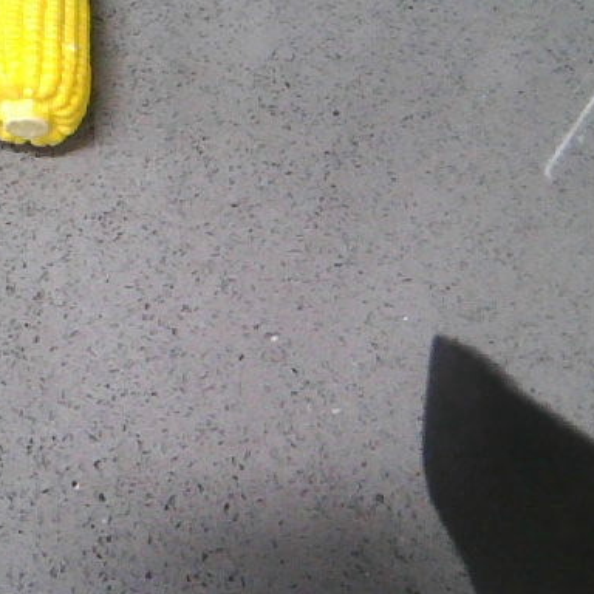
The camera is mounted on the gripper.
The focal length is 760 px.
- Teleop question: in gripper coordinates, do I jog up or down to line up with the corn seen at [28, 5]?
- Up.
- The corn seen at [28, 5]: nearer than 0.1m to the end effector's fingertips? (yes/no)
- No.
